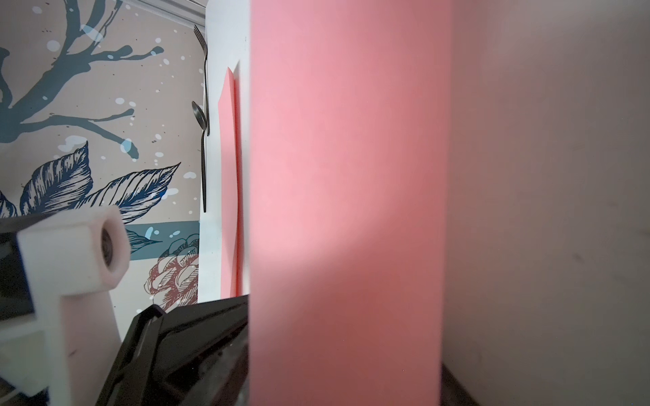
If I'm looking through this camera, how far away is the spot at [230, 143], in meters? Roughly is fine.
Depth: 0.30 m.
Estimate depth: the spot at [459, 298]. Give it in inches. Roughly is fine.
About 3 in from the camera.
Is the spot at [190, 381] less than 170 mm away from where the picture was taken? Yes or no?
Yes.
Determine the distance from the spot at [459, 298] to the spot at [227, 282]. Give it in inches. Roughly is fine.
Estimated: 12 in.
